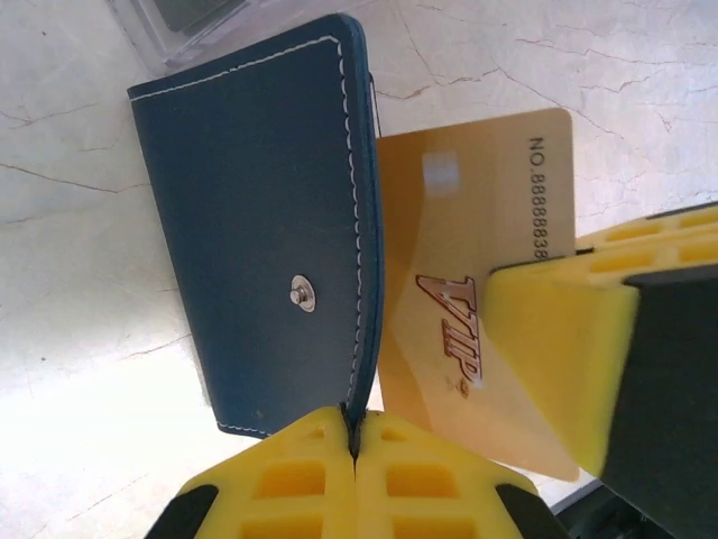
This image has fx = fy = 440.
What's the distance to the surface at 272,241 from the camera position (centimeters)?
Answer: 10.0 centimeters.
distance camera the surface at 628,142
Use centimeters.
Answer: 24.3 centimeters.
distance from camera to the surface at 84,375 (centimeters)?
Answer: 13.0 centimeters.
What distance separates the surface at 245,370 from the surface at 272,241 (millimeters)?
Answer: 44 millimeters.
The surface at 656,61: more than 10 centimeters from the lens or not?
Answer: Yes.
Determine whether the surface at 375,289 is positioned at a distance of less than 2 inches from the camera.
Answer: No.
